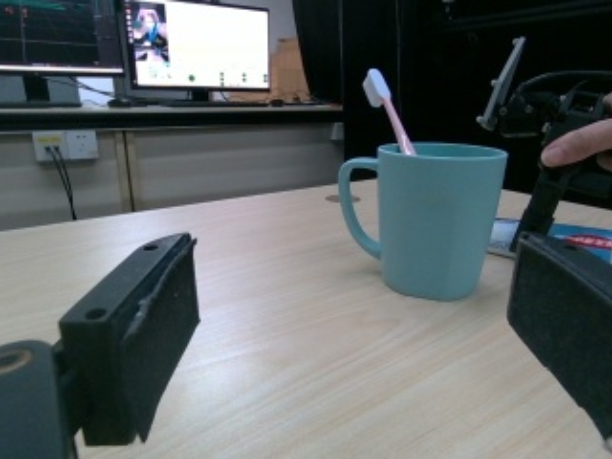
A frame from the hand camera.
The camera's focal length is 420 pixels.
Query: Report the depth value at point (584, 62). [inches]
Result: ~33.8in
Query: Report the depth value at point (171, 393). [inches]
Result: ~7.8in
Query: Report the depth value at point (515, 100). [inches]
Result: ~13.0in
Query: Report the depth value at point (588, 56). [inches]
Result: ~33.5in
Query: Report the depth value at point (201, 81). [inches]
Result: ~68.5in
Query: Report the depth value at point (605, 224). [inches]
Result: ~18.3in
